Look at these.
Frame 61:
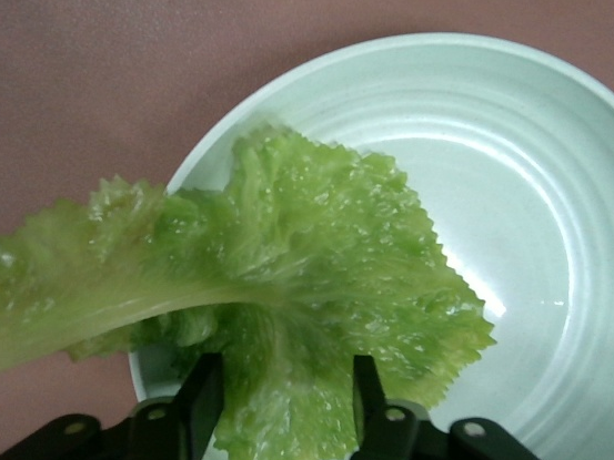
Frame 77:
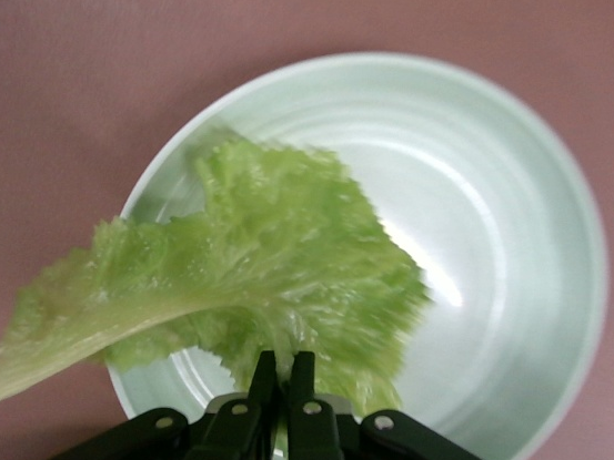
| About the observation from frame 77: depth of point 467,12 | 17.5 centimeters |
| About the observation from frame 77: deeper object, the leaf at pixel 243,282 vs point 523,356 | Point 523,356 |
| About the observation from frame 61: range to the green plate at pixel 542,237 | 16.5 centimeters |
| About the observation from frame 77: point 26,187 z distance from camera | 17.2 centimeters |
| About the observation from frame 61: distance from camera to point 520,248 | 16.5 centimeters |
